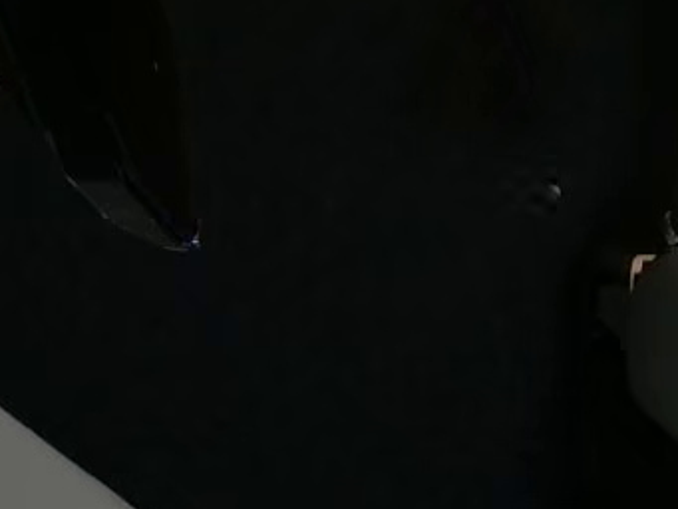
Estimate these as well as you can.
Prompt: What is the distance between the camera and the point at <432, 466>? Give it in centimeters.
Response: Approx. 53.4 cm

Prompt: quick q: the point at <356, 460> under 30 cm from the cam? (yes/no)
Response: No

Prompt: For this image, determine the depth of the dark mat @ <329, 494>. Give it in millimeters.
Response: Approx. 540 mm

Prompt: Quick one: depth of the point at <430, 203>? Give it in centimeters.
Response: Approx. 58.4 cm

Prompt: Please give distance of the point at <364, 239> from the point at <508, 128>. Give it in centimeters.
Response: Approx. 13.4 cm

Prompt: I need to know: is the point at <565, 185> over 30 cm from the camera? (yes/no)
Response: Yes

